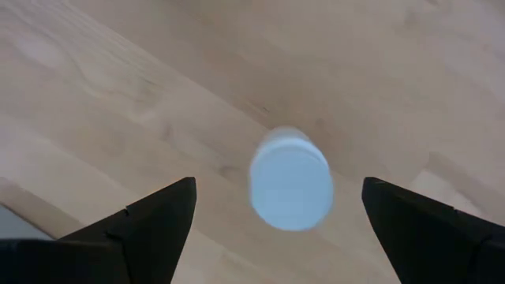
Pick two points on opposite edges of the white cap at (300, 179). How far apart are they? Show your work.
Actual size ≈ 3.4 cm
Edges: (249, 179), (331, 179)
Apparent size = 331 - 249 = 82 px
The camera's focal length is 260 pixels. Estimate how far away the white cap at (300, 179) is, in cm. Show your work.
Depth = focal length · actual size / apparent size = 260 · 3.4 / 82 = 10.8 cm
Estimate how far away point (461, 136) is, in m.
0.169
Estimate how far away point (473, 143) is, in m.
0.169
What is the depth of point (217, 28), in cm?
16.7
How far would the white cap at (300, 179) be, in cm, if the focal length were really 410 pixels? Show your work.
Depth = focal length · actual size / apparent size = 410 · 3.4 / 82 = 17.0 cm
